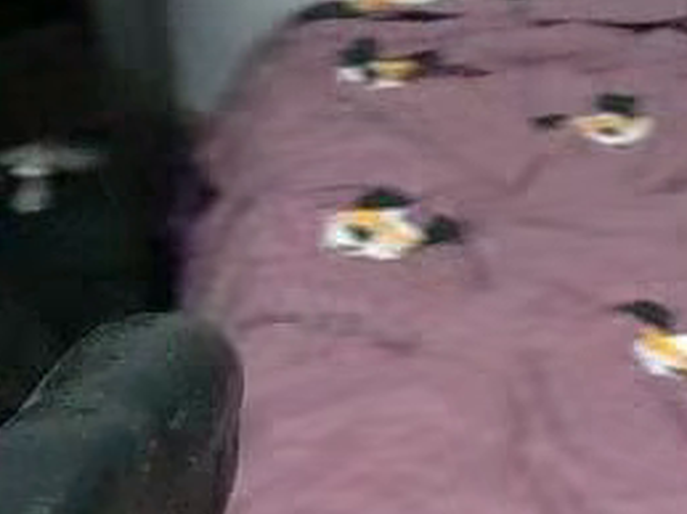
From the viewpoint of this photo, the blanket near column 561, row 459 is 65.9 centimetres away.
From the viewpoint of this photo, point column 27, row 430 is 7.8 centimetres away.
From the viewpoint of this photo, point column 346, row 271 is 90.4 centimetres away.
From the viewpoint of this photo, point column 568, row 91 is 122.3 centimetres away.
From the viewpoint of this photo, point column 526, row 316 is 81.6 centimetres away.
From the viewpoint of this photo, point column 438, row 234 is 95.0 centimetres away.
